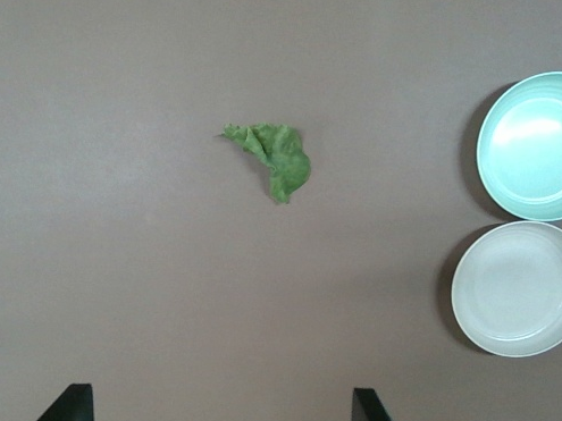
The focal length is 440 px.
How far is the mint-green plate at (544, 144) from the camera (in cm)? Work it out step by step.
Physical size ≈ 19.6 cm
Edges: (543, 74), (543, 220)
Size in the image = 220 - 74 = 146 px
Distance = focal length · physical size / size in the image = 440 · 19.6 / 146 = 59.1 cm
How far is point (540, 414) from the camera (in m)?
0.668
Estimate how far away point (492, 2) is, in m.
0.587
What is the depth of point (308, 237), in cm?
63.4
